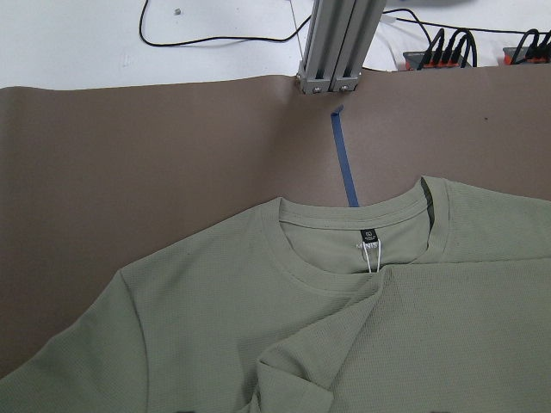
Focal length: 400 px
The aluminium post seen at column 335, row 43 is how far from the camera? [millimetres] Its depth is about 403 millimetres.
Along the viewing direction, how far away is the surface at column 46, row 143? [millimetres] 422 millimetres, roughly.
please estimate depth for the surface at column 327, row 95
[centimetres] 47.4 centimetres or so.
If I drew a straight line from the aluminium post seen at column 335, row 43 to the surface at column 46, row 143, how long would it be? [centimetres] It's about 32.0 centimetres.
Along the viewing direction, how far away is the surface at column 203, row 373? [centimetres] Roughly 34.1 centimetres.
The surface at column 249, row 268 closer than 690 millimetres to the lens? Yep.
